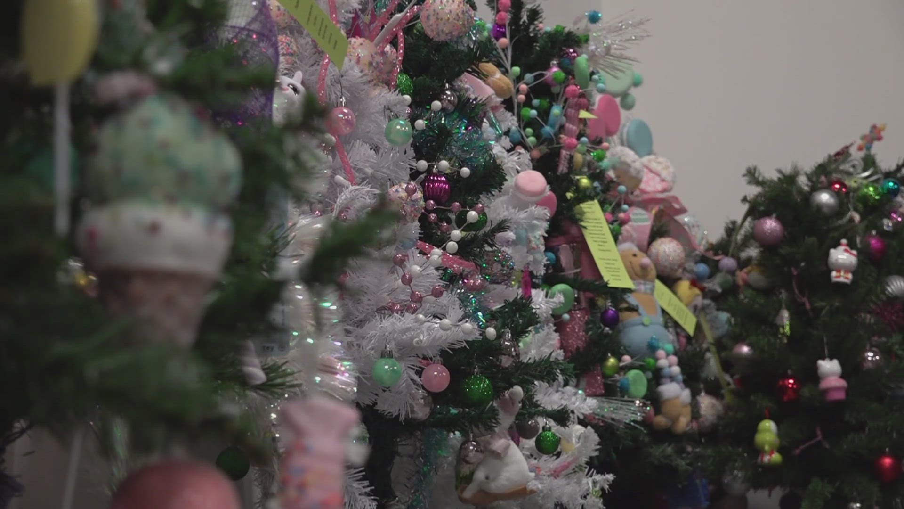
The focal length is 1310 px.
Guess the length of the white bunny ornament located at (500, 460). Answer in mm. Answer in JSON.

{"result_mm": 149}

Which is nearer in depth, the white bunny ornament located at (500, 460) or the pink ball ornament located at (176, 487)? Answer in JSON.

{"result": "pink ball ornament"}

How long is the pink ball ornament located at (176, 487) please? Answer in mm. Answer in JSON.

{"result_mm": 63}

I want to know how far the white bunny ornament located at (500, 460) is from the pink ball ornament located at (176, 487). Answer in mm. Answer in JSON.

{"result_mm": 965}

